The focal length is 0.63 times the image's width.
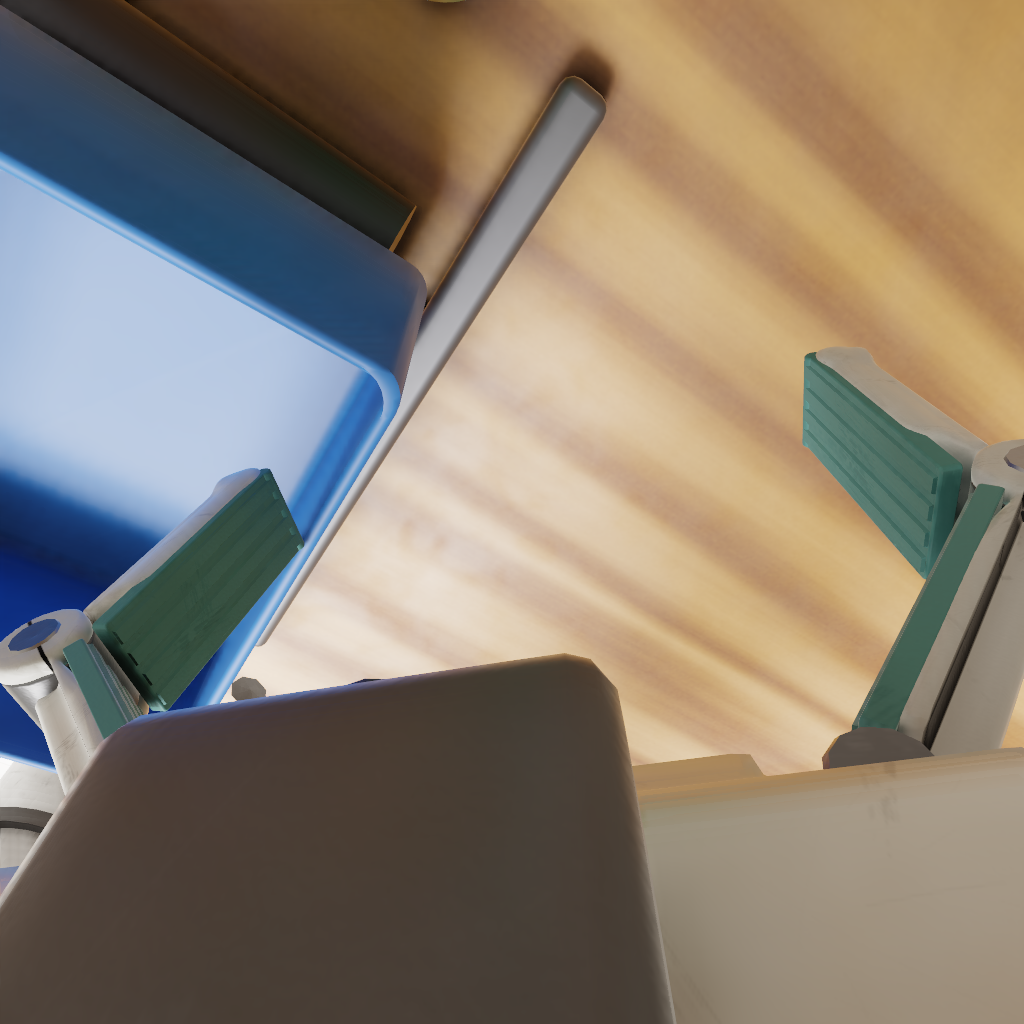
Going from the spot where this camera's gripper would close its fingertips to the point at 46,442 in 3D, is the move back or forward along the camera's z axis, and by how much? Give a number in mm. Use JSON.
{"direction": "forward", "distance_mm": 84}

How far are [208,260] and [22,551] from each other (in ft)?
0.706

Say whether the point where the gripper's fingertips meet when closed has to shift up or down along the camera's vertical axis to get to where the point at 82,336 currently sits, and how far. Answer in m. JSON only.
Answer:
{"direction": "up", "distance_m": 0.046}

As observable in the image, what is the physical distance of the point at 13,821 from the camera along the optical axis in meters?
0.695

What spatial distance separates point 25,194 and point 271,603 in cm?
15.1

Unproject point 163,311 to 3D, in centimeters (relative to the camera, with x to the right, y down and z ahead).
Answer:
(-12.0, -6.9, 22.9)

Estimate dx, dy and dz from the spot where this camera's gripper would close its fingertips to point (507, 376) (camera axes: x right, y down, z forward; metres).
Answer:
(-0.004, -0.043, 0.113)

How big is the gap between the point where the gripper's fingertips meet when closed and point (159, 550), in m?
0.086

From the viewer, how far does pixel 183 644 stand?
0.454 feet

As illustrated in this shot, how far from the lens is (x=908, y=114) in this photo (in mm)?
230

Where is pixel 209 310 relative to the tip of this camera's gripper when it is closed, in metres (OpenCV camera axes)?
(-0.106, -0.054, 0.057)

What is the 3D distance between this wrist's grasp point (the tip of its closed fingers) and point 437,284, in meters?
0.123

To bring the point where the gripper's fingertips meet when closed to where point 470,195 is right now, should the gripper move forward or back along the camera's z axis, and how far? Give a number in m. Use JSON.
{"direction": "forward", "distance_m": 0.074}

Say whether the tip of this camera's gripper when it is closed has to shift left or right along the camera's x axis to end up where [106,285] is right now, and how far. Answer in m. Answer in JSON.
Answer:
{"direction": "left", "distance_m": 0.138}

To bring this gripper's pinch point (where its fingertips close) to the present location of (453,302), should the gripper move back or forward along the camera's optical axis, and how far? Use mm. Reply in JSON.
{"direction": "forward", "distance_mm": 78}

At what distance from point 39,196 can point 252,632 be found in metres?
0.152

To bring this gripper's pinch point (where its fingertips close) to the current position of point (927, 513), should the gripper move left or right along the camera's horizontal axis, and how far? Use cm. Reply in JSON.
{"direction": "right", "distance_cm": 7.0}

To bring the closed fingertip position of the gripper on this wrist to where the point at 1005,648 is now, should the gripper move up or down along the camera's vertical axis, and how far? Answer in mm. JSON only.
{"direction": "down", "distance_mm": 33}

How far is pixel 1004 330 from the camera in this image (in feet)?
0.886

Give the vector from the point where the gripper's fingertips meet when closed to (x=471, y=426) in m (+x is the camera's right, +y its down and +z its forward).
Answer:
(-0.020, -0.023, 0.126)
